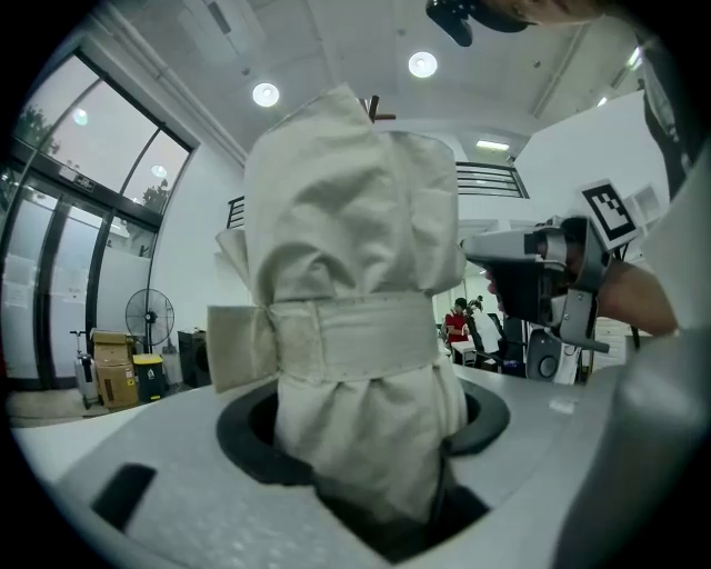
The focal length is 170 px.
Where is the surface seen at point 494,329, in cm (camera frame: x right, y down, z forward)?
(141.4, 49.2, 143.0)

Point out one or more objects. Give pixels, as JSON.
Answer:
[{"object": "folded umbrella", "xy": [357, 332]}, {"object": "flat cream fastening band", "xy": [332, 340]}]

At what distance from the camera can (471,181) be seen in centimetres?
229.6

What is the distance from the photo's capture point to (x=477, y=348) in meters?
1.377

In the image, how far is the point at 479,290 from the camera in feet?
21.042

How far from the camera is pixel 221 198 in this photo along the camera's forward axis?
8.819ft

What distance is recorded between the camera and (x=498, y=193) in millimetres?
2191

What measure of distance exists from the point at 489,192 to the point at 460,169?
645 millimetres

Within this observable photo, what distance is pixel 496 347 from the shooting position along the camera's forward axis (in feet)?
4.318

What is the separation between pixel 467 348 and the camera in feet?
6.225

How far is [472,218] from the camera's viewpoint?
209.8 centimetres

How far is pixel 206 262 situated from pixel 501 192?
5464mm

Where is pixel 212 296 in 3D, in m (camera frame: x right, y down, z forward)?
(-2.774, 0.263, 2.591)
